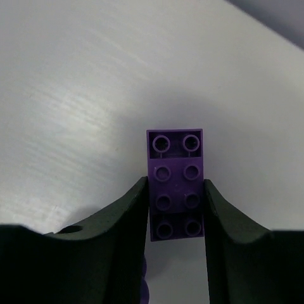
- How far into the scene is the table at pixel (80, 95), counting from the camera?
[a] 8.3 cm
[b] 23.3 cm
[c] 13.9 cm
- [c] 13.9 cm
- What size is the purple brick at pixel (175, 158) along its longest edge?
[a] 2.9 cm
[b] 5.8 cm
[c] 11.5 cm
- [b] 5.8 cm
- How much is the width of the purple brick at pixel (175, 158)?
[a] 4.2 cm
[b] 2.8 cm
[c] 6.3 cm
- [b] 2.8 cm
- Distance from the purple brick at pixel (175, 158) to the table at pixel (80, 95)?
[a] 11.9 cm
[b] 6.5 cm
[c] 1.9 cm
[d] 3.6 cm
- [b] 6.5 cm
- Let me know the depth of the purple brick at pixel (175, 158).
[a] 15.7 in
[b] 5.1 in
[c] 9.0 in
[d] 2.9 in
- [b] 5.1 in
